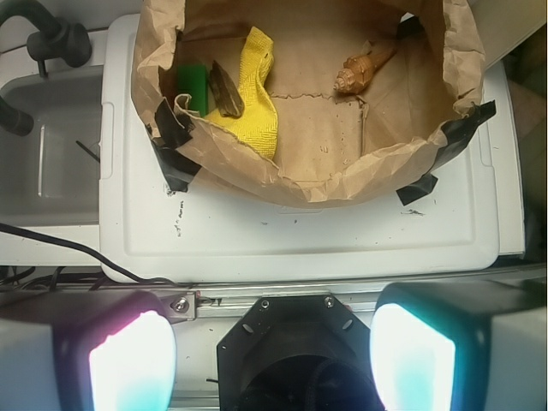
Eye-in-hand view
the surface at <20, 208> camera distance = 33 centimetres
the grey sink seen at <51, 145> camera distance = 35 centimetres
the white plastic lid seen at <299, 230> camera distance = 28 centimetres
